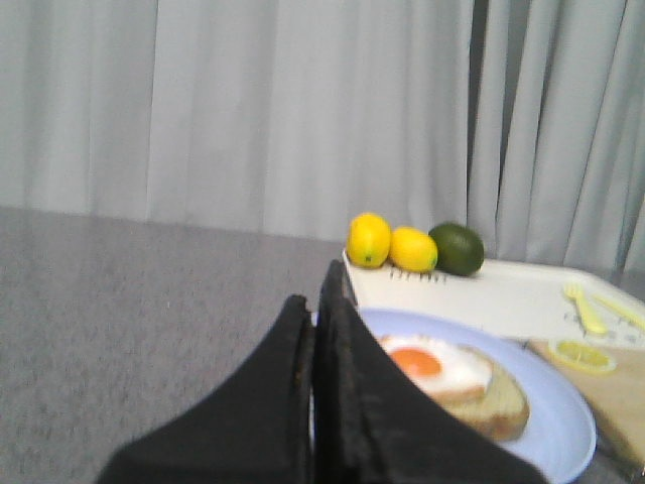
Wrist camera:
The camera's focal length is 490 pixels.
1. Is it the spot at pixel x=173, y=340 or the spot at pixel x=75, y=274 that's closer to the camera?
It looks like the spot at pixel x=173, y=340 is nearer.
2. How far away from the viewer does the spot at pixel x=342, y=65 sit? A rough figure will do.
75 centimetres.
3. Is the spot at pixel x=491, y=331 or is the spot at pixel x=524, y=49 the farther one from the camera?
The spot at pixel x=524, y=49 sits farther back.
